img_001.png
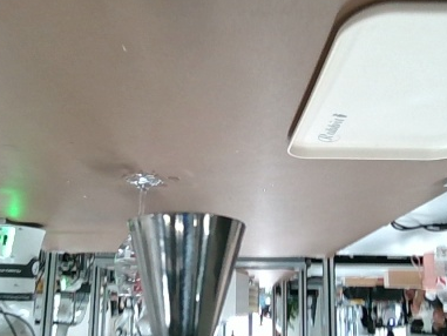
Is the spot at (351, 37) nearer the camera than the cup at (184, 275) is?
no
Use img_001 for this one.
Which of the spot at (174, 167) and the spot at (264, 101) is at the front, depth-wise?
spot at (264, 101)
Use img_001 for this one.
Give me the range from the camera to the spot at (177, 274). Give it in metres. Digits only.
0.145
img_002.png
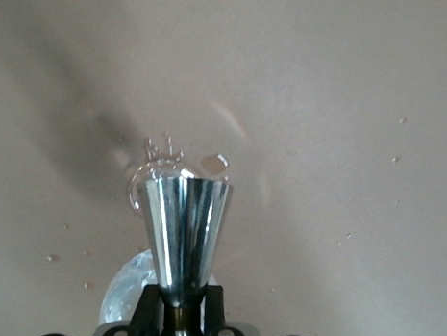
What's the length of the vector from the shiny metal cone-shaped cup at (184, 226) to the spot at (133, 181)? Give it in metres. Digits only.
0.208
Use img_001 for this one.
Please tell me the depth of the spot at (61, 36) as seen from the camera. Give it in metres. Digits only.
0.363
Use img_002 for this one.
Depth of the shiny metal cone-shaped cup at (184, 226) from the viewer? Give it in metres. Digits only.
0.140
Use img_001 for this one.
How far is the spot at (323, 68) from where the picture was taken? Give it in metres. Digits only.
0.395
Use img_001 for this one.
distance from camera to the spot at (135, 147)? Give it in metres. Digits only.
0.617
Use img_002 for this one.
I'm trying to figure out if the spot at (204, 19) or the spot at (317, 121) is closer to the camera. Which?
spot at (204, 19)
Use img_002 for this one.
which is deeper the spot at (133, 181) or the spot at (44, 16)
spot at (133, 181)
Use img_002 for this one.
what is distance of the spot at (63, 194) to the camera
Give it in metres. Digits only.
0.333
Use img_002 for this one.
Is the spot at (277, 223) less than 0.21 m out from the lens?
no
